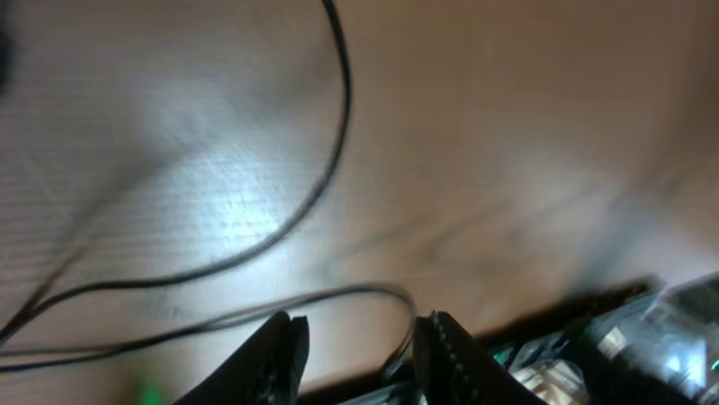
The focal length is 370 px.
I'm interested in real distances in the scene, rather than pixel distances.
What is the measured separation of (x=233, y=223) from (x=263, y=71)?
9.2 centimetres

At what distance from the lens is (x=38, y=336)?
0.21 metres

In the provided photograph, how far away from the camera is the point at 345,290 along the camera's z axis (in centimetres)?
29.5

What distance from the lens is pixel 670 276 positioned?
0.59 metres

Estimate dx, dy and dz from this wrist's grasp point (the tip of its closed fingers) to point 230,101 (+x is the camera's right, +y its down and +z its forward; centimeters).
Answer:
(-6.5, -8.4, 8.7)

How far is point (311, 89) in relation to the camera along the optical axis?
195 mm

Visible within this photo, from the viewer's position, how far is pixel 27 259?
0.18 metres

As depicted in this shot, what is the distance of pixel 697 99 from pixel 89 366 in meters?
0.55

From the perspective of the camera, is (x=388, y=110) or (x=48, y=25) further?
(x=388, y=110)

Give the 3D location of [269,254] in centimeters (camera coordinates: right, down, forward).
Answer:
(-6.2, 3.4, 24.5)

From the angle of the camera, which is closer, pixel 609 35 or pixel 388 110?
pixel 388 110

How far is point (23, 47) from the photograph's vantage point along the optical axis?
0.14 metres

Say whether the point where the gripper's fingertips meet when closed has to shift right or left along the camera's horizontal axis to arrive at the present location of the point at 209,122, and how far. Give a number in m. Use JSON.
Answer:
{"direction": "left", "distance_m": 0.076}

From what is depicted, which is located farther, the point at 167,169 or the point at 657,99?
the point at 657,99

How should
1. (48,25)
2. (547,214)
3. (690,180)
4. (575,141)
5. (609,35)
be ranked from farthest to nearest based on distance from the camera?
1. (690,180)
2. (547,214)
3. (575,141)
4. (609,35)
5. (48,25)

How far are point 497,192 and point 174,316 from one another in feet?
0.85

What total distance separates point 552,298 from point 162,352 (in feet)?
1.42

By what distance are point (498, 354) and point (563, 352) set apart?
0.10m

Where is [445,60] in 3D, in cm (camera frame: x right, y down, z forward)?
(5.0, -8.5, 21.6)

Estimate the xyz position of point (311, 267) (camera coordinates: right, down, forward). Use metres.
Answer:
(-0.037, 0.046, 0.266)

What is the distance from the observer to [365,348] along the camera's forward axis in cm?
35.4

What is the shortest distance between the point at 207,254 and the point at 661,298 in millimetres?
726

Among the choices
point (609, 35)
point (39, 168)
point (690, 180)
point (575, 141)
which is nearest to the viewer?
point (39, 168)

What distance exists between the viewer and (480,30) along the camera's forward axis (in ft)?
0.70

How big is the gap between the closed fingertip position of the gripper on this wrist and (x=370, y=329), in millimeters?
258

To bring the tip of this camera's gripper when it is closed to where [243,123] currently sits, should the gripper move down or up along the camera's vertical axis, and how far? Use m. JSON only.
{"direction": "up", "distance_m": 0.075}

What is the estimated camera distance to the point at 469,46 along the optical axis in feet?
0.71
